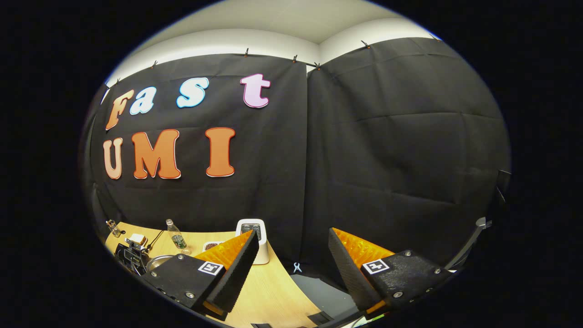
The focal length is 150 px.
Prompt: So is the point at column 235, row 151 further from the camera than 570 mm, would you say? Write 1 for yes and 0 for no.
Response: 1

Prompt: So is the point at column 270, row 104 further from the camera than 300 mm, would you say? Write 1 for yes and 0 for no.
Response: 1

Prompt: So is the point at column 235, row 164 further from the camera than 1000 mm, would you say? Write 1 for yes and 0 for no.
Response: 0

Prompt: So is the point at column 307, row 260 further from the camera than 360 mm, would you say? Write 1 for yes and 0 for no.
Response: 1

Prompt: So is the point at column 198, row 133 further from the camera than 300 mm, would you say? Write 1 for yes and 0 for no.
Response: 1

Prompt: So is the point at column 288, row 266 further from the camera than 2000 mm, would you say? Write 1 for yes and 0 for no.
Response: 0

